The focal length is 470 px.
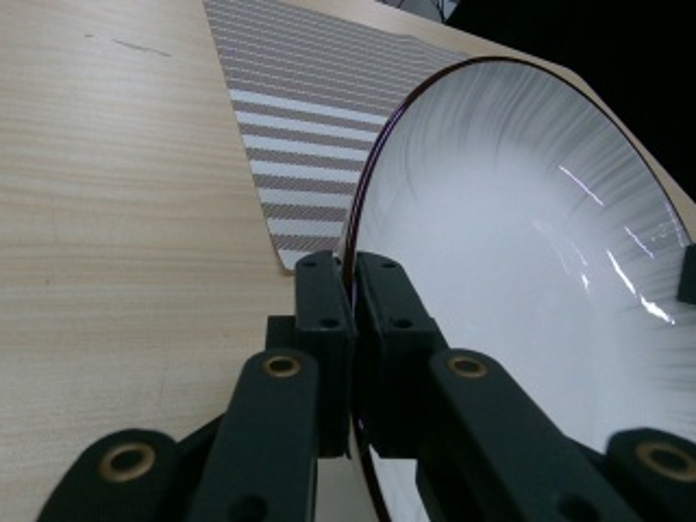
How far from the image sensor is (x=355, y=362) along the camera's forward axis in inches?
3.56

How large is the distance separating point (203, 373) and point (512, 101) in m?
0.163

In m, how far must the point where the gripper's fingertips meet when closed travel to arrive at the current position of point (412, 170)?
0.071

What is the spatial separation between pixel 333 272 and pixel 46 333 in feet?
0.437

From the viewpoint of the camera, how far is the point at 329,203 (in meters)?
0.287

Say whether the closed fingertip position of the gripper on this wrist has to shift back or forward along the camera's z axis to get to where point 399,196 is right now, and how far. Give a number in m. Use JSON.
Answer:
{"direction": "forward", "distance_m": 0.051}

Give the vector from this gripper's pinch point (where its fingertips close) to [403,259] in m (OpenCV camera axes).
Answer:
(0.019, -0.008, 0.050)

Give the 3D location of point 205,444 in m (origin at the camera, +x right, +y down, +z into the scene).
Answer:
(-0.020, 0.026, 0.065)

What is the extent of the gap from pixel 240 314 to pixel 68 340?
71mm

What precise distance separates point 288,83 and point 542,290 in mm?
242

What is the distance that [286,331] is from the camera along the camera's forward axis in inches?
3.41

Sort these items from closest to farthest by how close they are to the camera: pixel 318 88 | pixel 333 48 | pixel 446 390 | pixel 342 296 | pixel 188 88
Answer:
pixel 446 390 → pixel 342 296 → pixel 188 88 → pixel 318 88 → pixel 333 48

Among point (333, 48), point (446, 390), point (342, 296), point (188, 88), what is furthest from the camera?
point (333, 48)

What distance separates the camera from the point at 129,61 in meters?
0.282

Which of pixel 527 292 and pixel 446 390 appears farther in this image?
pixel 527 292

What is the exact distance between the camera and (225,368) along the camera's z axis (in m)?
0.195

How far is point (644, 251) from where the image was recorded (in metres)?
0.207

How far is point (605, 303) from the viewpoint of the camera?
8.05 inches

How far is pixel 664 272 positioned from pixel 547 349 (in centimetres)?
6.4

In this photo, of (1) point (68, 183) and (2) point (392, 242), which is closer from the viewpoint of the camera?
(2) point (392, 242)

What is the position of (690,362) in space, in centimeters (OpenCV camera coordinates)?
(13.4, 4.0, 19.6)

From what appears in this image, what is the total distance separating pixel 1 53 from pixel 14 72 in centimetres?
1.7

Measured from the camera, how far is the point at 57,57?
10.07 inches

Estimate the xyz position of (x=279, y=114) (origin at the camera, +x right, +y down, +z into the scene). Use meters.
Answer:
(-0.047, -0.100, 0.320)

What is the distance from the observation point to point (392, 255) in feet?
0.530

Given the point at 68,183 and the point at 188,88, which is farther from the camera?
the point at 188,88

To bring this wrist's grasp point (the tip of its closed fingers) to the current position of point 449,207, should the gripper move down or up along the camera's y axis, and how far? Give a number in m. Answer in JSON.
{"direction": "up", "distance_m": 0.027}
